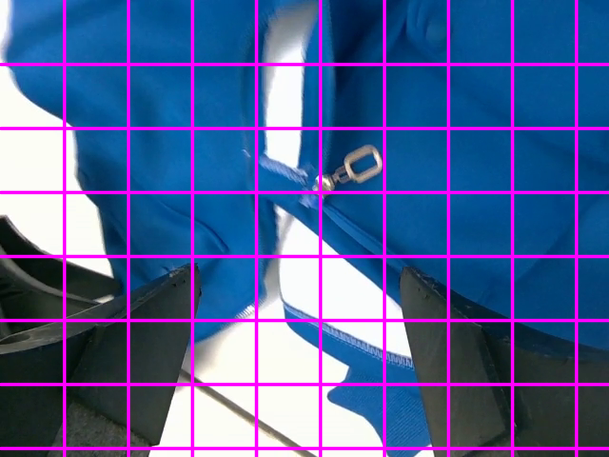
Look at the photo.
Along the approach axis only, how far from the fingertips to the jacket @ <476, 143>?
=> 109 millimetres
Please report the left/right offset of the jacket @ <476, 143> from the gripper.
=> right: 107 millimetres
